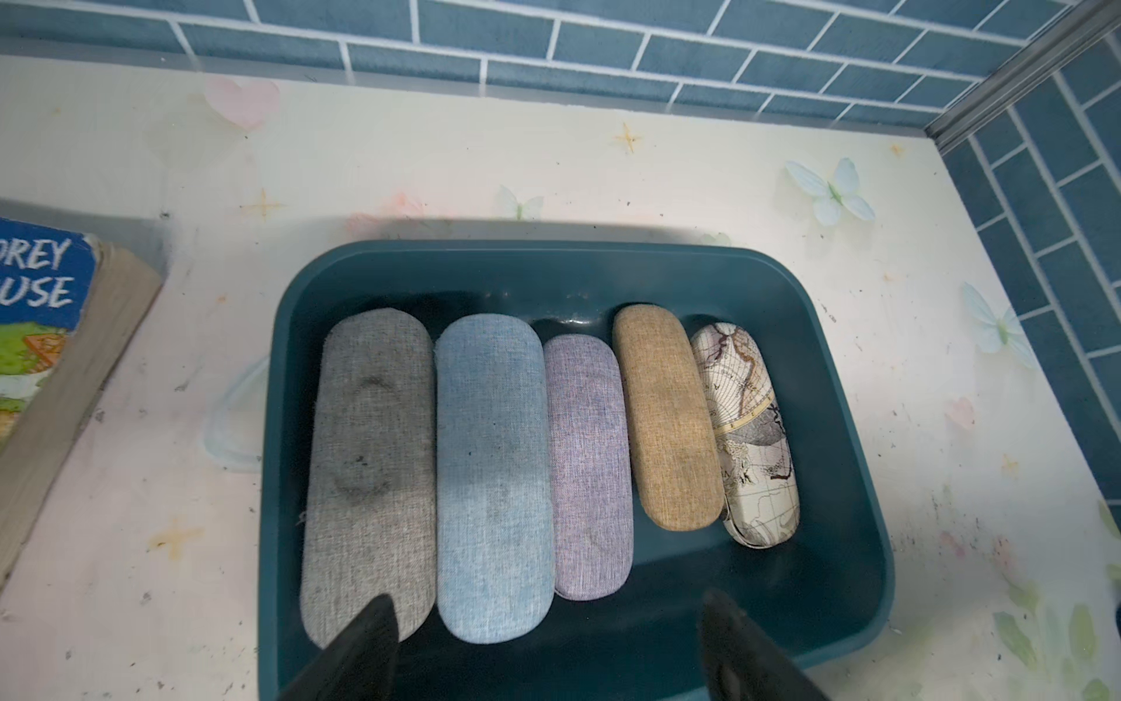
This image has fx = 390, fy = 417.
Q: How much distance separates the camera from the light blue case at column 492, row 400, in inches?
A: 8.2in.
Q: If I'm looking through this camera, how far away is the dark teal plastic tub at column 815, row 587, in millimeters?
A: 264mm.
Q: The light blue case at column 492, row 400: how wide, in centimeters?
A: 5.7cm.
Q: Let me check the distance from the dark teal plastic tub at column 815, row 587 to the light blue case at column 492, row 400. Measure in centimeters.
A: 24.9cm.
